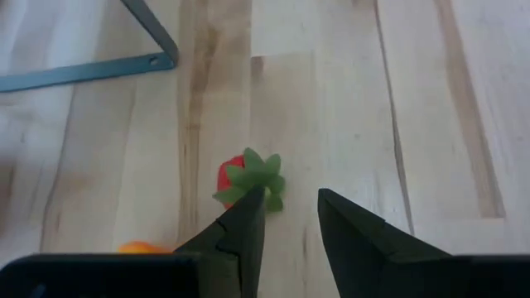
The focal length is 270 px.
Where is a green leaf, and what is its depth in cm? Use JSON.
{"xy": [228, 194], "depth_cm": 14.0}
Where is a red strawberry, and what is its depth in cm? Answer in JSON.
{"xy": [236, 161], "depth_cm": 14.6}
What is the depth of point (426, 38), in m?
0.165
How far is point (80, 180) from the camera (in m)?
0.184
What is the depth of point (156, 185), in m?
0.172
